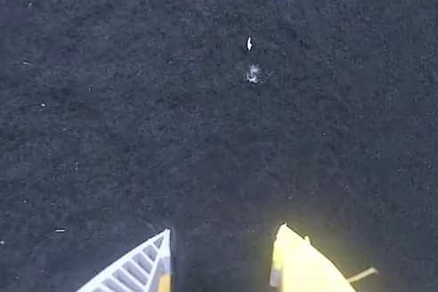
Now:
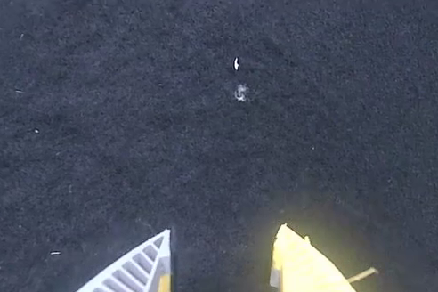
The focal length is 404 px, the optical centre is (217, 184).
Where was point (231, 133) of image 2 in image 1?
[242, 115]
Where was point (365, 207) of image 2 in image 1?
[374, 196]
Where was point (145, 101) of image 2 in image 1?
[155, 79]
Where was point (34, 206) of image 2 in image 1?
[39, 182]
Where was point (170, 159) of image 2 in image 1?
[178, 139]
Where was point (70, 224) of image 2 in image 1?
[76, 201]
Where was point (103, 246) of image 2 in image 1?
[109, 224]
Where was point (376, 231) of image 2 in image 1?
[383, 221]
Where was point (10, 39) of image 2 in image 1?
[17, 8]
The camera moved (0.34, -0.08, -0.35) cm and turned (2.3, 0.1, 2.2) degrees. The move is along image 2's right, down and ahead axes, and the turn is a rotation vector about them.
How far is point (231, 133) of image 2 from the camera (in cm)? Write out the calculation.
Same point in image 1: (242, 115)
Lens distortion: small
Without the rotation = (242, 115) rotated by (-2.3, -0.1, -2.2) degrees = (239, 131)
Disparity in x = 239 - 231 = 8 px, too small to triangulate
Depth ≈ 19.7 cm
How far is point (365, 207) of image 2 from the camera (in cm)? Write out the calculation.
Same point in image 1: (374, 196)
Lens distortion: small
Without the rotation = (374, 196) rotated by (-2.3, -0.1, -2.2) degrees = (374, 206)
Disparity in x = 374 - 365 = 9 px, too small to triangulate
Depth ≈ 21.1 cm
